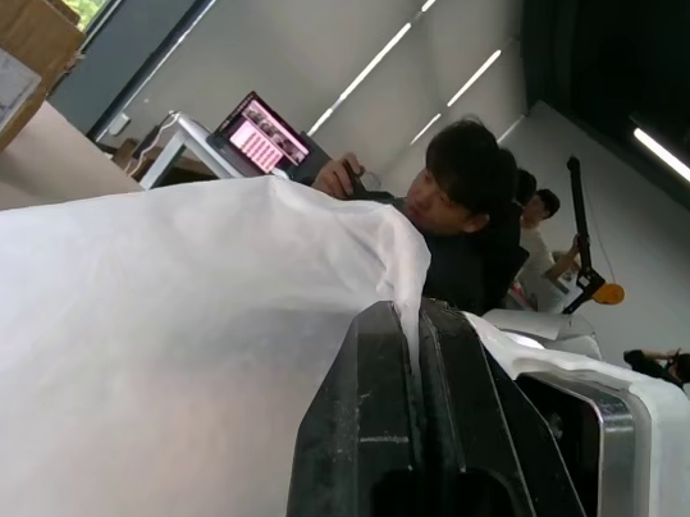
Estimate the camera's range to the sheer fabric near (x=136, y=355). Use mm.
96 mm.
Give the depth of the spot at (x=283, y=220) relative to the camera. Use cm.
11.0 cm.
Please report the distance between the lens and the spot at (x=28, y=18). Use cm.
35.1 cm.
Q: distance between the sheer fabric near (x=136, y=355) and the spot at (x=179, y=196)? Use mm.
37 mm.
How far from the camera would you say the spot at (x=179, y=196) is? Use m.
0.114 m.
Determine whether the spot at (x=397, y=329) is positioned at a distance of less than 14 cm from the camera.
Yes.
